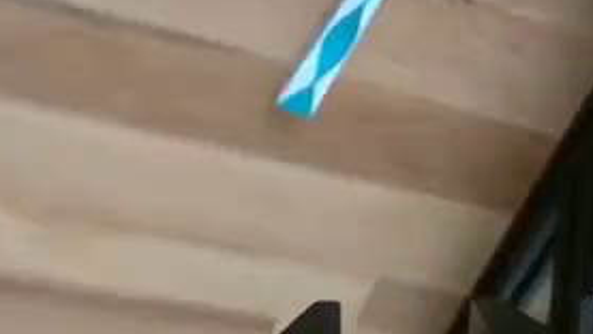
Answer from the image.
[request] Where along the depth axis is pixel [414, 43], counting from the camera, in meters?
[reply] 0.261m.
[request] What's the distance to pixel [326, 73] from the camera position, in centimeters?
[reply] 26.4cm.
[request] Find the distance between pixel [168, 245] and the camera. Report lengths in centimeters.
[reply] 30.7cm.
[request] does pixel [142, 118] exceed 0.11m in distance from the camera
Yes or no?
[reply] Yes.
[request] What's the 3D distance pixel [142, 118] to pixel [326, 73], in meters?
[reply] 0.073m.
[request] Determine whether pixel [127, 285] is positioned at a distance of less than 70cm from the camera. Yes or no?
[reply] Yes.
